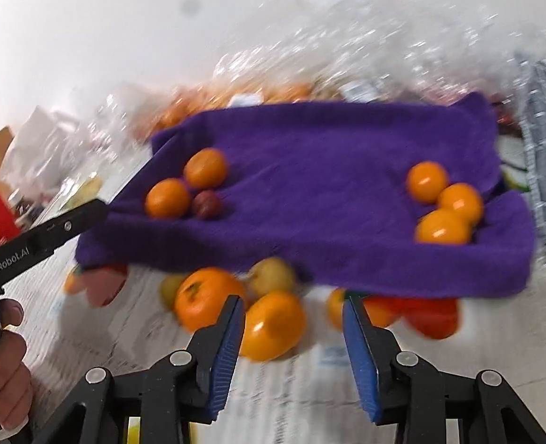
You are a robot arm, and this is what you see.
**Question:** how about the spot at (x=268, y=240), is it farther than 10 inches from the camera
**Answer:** No

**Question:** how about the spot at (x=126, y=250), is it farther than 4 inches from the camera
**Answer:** Yes

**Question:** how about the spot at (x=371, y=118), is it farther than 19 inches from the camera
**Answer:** No

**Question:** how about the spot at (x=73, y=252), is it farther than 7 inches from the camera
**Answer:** Yes

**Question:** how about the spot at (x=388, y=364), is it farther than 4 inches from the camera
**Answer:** No

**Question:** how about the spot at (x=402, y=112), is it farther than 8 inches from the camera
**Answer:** Yes

